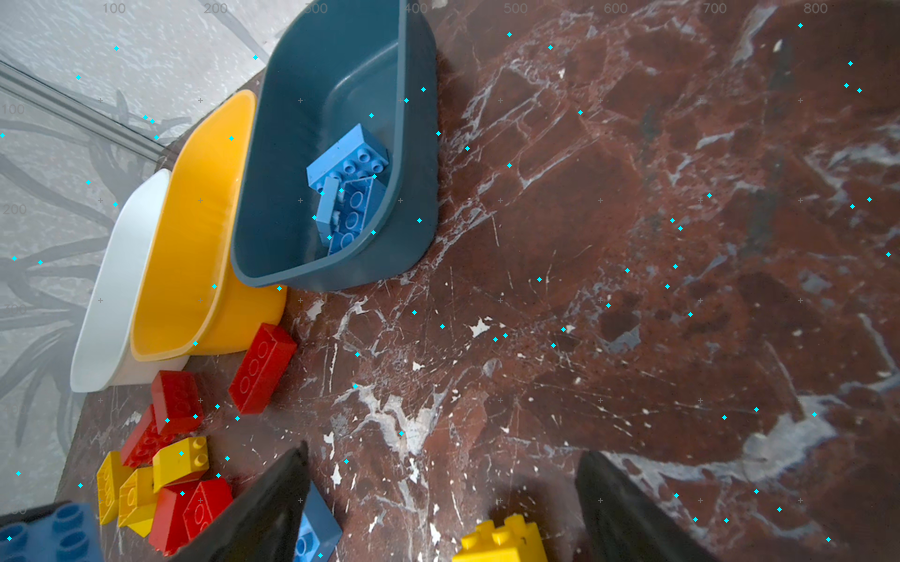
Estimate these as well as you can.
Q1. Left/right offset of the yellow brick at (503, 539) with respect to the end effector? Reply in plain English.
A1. 2.9 centimeters right or so.

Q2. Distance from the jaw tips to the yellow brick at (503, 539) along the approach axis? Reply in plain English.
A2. About 1.3 centimeters, forward only.

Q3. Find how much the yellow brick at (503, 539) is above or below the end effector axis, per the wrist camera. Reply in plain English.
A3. You need 6.6 centimeters down.

